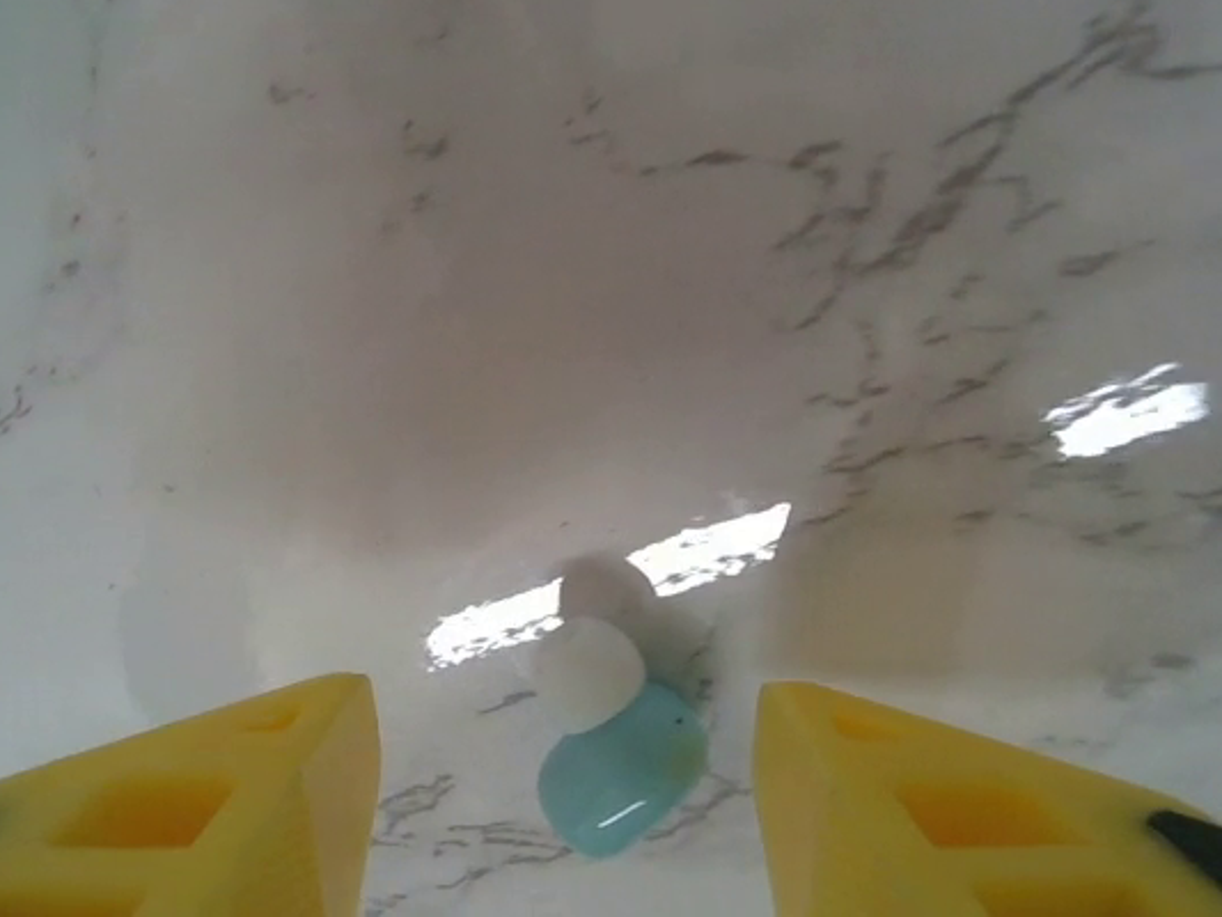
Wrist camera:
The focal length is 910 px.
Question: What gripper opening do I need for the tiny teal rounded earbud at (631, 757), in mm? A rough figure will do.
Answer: 21 millimeters

